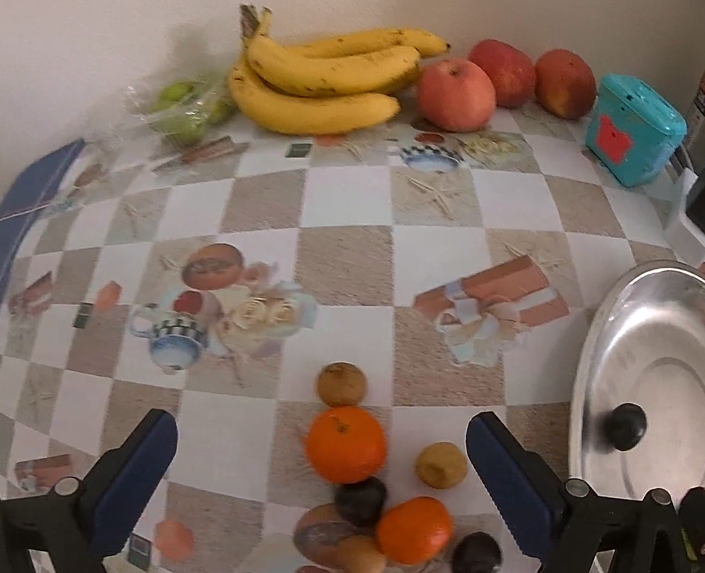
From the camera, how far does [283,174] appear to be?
11.09 inches

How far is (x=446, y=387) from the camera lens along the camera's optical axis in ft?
0.618

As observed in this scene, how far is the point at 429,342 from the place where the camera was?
0.664ft

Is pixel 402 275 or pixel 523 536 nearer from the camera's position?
pixel 523 536

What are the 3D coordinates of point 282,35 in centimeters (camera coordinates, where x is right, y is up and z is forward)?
(-7.4, 30.1, 33.3)

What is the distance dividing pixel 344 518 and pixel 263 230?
0.202m

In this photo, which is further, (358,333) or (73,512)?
(358,333)

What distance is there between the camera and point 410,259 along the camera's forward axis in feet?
0.756

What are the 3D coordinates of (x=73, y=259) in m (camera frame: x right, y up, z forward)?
(-0.280, 0.033, 0.272)

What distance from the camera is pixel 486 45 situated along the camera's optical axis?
28.0cm

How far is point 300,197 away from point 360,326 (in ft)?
0.388

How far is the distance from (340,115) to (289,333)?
0.643ft

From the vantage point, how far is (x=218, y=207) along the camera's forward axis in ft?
0.896

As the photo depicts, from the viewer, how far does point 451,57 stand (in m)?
0.342

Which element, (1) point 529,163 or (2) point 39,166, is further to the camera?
(2) point 39,166

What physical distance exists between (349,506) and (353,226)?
0.180 meters

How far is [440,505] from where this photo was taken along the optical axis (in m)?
0.137

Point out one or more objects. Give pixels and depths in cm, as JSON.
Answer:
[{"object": "checkered tablecloth", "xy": [346, 262], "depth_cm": 23.4}]
